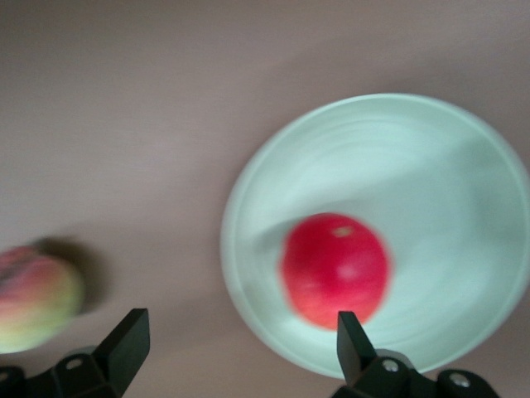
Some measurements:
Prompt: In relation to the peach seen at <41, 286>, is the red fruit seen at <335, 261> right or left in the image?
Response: right

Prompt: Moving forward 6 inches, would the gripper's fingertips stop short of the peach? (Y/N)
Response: N.

